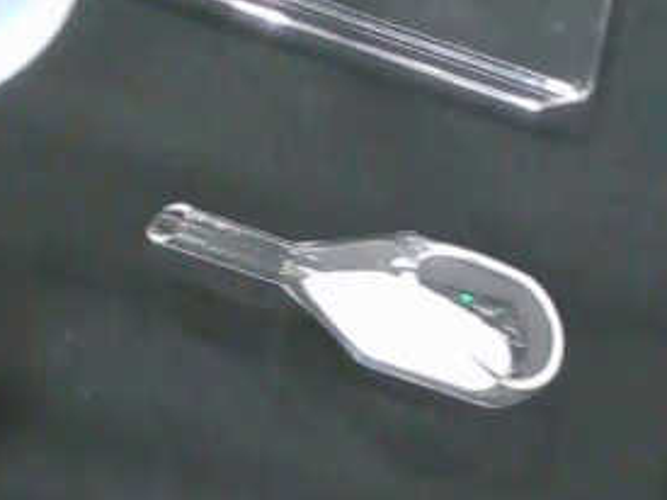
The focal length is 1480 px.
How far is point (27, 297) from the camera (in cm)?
35.9
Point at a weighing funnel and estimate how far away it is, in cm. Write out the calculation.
Pixel: (401, 307)
Edges: (152, 221), (563, 358)
Size in pixels = √((563 − 152)² + (358 − 221)²) = 433 px
Actual size ≈ 10.9 cm
Distance = focal length × actual size / size in pixels = 1480 × 10.9 / 433 = 37.3 cm
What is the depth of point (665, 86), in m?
0.44
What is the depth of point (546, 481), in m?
0.37
